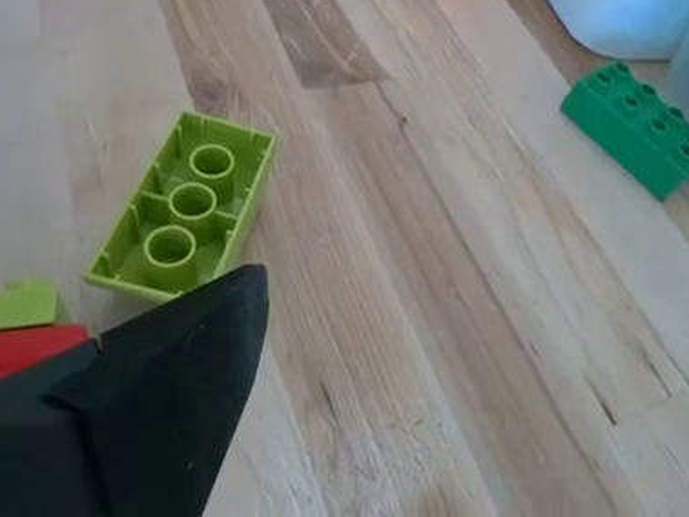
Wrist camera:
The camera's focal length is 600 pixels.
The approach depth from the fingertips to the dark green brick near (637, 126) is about 156 millimeters.
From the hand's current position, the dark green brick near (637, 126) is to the right.
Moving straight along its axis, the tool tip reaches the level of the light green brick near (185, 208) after 68 millimeters.
